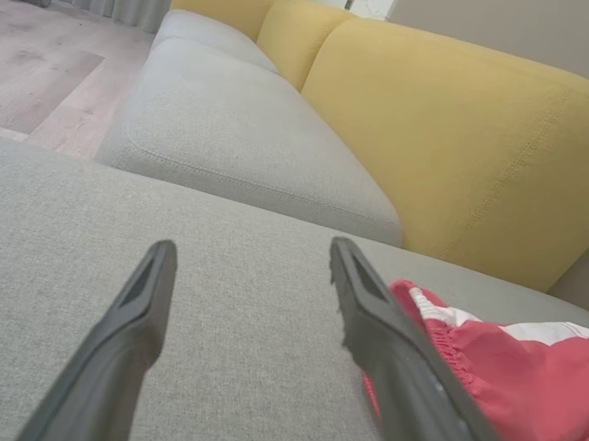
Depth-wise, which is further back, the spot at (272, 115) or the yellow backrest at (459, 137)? spot at (272, 115)
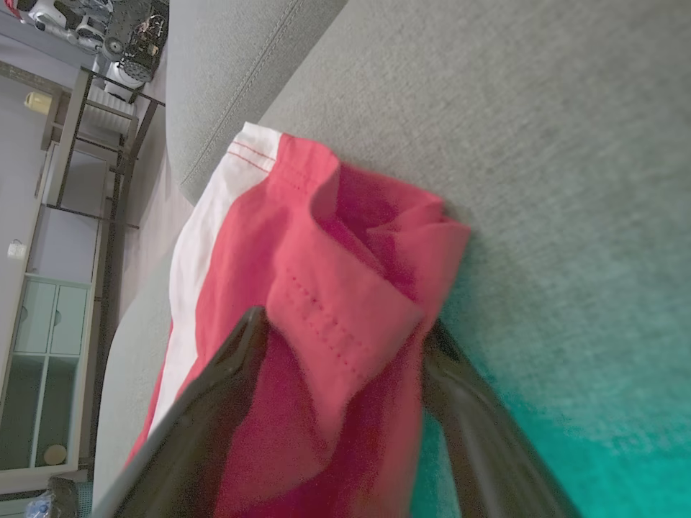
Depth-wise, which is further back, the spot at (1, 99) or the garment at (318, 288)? spot at (1, 99)
